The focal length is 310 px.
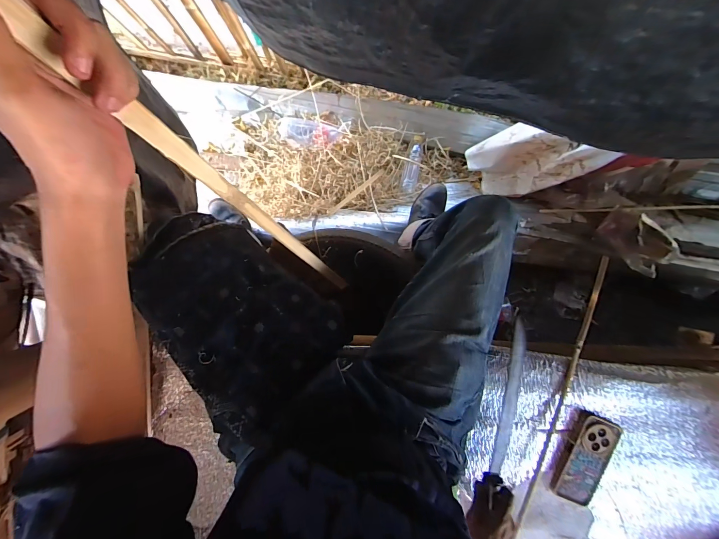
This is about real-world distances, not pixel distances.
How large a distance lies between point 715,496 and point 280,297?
910 mm

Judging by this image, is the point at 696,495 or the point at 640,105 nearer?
the point at 640,105

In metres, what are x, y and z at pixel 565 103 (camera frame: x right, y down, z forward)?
(0.358, -0.287, 0.547)

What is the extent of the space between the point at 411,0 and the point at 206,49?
3.539 feet

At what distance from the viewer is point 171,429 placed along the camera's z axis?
582 millimetres

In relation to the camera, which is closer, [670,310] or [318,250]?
[318,250]

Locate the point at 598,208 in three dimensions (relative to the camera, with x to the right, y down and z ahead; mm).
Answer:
(803, -203, 1057)

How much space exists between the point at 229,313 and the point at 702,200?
1.720 meters

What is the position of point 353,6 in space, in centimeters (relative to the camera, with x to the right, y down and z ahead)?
(-0.8, -37.5, 44.9)

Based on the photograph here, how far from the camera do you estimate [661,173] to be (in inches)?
43.13

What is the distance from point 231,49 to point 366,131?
604mm

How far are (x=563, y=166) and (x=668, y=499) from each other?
0.771 m

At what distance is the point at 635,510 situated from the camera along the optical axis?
0.609m

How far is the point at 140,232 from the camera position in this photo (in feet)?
1.691

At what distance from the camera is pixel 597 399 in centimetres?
61.1

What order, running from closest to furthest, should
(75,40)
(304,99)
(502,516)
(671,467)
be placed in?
(75,40), (502,516), (671,467), (304,99)

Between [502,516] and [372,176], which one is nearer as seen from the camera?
[502,516]

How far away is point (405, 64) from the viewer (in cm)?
56.8

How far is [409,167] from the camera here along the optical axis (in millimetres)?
1090

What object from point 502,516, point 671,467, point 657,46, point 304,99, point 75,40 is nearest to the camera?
point 75,40

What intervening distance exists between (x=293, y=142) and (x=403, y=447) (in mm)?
992

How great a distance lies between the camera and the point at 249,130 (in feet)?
3.588

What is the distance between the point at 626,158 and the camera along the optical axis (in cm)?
73.3
